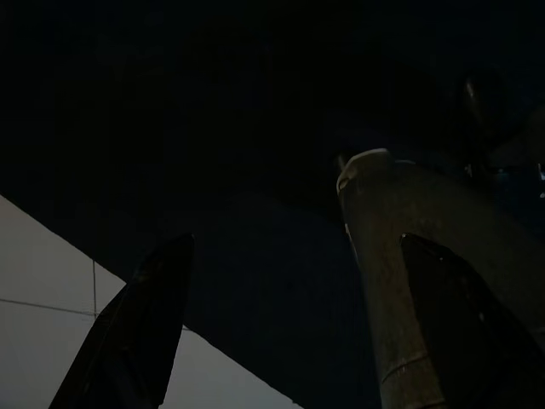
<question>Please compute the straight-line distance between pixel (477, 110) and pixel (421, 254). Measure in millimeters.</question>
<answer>541</answer>
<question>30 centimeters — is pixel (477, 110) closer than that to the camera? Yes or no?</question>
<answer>No</answer>
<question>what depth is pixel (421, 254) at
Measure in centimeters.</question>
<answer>9.7</answer>
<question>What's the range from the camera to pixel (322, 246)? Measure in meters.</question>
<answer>0.599</answer>
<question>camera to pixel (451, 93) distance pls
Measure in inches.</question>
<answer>21.2</answer>
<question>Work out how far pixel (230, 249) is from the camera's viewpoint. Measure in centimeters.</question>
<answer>61.0</answer>
